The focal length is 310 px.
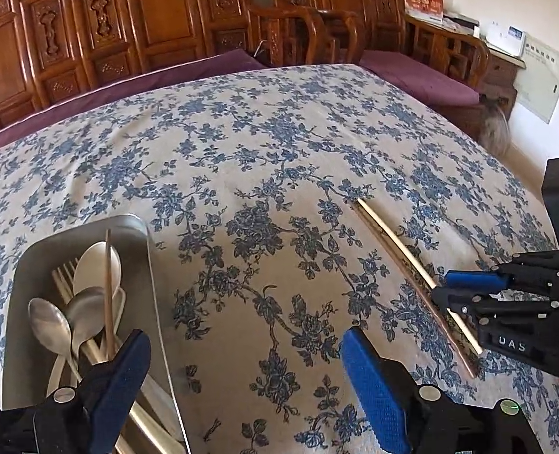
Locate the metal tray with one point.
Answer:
[159, 312]

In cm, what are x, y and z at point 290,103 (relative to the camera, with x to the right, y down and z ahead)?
(2.3, -20.7, 48.5)

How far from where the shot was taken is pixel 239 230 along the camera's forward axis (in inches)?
11.09

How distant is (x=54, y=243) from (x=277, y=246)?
0.20 meters

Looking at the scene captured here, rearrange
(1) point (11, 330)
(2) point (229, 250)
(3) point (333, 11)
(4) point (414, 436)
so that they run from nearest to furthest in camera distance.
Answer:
(4) point (414, 436), (1) point (11, 330), (2) point (229, 250), (3) point (333, 11)

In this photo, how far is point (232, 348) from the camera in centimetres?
20.4

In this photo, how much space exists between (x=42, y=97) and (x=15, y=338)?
3.998 ft

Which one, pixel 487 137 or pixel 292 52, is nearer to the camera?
pixel 292 52

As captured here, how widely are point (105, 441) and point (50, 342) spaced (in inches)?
5.97

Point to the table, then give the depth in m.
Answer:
[273, 173], 0.345 m

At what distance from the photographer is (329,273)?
25.3cm

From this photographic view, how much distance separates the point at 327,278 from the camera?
0.25m

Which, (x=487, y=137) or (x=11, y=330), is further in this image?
(x=487, y=137)

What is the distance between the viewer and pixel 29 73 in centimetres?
80.1

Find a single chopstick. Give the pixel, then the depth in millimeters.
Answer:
[107,292], 194 millimeters

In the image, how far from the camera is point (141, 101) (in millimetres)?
513

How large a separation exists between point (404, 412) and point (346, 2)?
1557 millimetres

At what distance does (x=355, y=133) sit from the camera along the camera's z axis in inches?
16.53

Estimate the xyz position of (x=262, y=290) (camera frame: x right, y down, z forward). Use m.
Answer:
(-0.013, 0.050, 0.238)

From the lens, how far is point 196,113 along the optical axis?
0.46m
